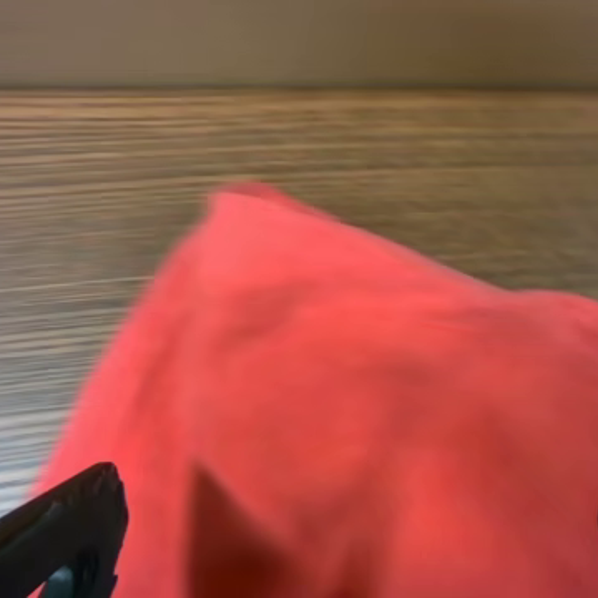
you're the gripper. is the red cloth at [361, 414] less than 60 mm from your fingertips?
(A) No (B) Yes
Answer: (B)
